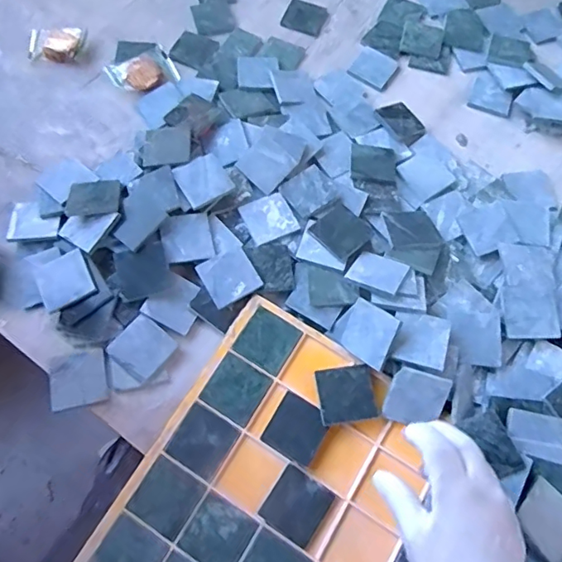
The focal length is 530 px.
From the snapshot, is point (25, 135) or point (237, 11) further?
point (237, 11)

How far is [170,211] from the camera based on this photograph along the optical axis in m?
0.536

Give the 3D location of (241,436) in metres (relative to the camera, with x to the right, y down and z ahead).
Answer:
(-0.035, 0.137, 0.473)

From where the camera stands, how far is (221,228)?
54.5 cm

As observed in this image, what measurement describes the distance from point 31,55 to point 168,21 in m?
0.179

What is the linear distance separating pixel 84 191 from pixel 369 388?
13.76 inches

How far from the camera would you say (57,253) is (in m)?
0.533

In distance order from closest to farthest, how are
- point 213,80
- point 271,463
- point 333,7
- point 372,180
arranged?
point 271,463
point 372,180
point 213,80
point 333,7

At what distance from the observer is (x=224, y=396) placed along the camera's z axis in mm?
484

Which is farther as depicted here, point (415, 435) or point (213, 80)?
point (213, 80)

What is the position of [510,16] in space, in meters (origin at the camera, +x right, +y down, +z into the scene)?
(0.313, -0.361, 0.709)

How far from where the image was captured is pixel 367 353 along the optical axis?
1.560ft

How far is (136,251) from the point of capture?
52.4 cm

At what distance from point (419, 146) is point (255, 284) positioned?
10.38 inches

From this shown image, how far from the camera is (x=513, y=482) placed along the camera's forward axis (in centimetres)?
43.4

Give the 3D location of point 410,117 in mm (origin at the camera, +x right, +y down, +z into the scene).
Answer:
(156, -199, 633)

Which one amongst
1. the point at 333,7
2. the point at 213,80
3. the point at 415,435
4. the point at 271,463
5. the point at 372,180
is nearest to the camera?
the point at 415,435

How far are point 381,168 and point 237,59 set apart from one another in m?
0.242

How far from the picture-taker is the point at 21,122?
1.974ft

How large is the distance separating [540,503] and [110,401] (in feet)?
1.243

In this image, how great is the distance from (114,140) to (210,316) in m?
0.255

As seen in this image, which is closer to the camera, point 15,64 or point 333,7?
point 15,64

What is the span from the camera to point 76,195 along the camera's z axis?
54.6cm
